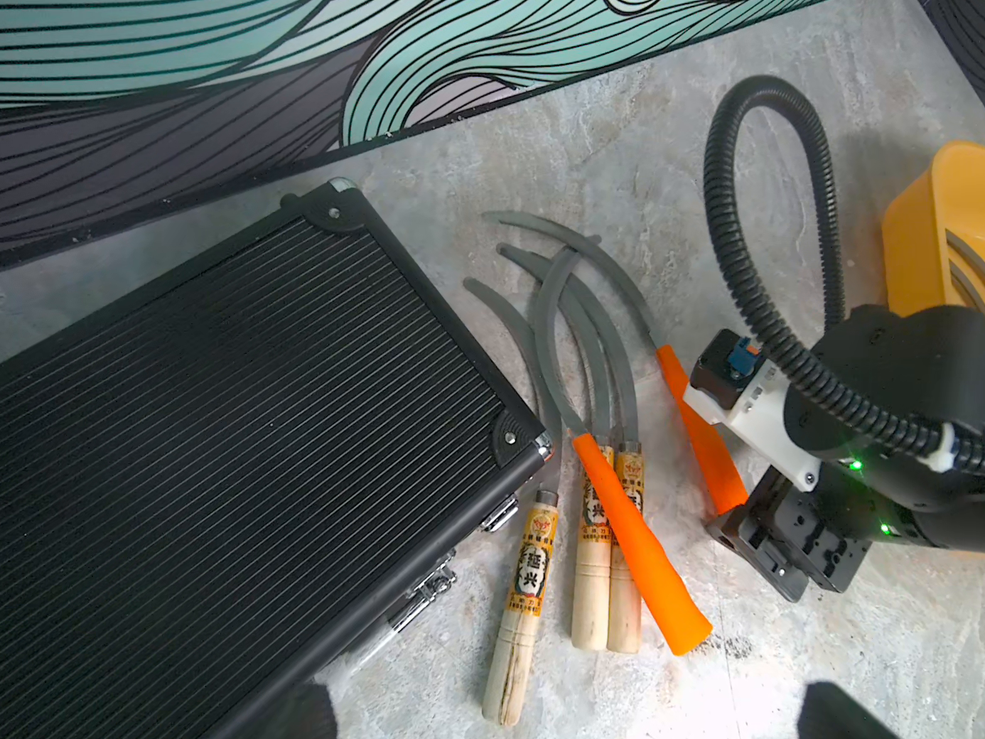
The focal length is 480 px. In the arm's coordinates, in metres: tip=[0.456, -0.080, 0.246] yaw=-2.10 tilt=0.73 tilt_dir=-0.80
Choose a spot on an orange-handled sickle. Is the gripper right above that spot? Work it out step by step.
Orange-handled sickle: at (684, 626)
Spot straight below the gripper: (482, 594)
Error right in the picture ≈ 0.123 m
Error up in the picture ≈ -0.017 m
Picture right, in the arm's axes = (cos(yaw), sin(yaw)) = (cos(-2.10), sin(-2.10)) = (-0.505, -0.863)
Picture up, in the arm's axes = (-sin(yaw), cos(yaw)) = (0.863, -0.505)
Move = error right × picture right + error up × picture up = 0.123 × (-0.505, -0.863) + (-0.017) × (0.863, -0.505) = (-0.077, -0.098) m
Goal = tip + move = (0.456, -0.080) + (-0.077, -0.098) = (0.379, -0.178) m
Length of the move = √((-0.077)² + (-0.098)²) = 0.125 m
Lined up (within 0.02 m)? 0.125 ≥ 0.02, so no
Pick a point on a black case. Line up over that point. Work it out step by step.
Black case: at (182, 493)
Spot straight below the gripper: (482, 594)
Error right in the picture ≈ -0.152 m
Error up in the picture ≈ 0.055 m
Picture right, in the arm's axes = (cos(yaw), sin(yaw)) = (cos(-2.10), sin(-2.10)) = (-0.505, -0.863)
Picture up, in the arm's axes = (-sin(yaw), cos(yaw)) = (0.863, -0.505)
Move = error right × picture right + error up × picture up = -0.152 × (-0.505, -0.863) + 0.055 × (0.863, -0.505) = (0.124, 0.103) m
Goal = tip + move = (0.456, -0.080) + (0.124, 0.103) = (0.580, 0.023) m
Length of the move = √(0.124² + 0.103²) = 0.161 m
Lined up to begin with (within 0.02 m)? 0.161 ≥ 0.02, so no
